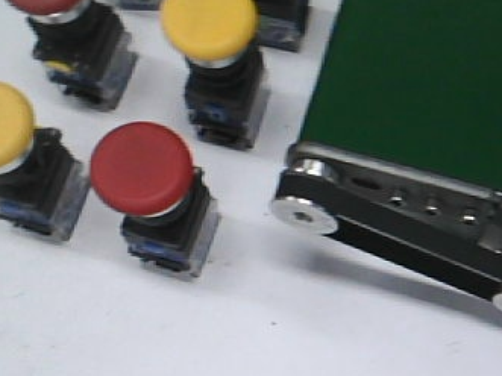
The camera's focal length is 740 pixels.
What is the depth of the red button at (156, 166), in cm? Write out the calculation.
True span ≈ 3.7 cm
Opposite edges: (92, 177), (192, 160)
Apparent span = sqrt((192 - 92)^2 + (177 - 160)^2) = 101 px
Depth = focal length * true span / apparent span = 740 * 3.7 / 101 = 27.1 cm
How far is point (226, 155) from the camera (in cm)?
35.9
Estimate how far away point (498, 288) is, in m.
0.298
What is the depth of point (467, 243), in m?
0.290
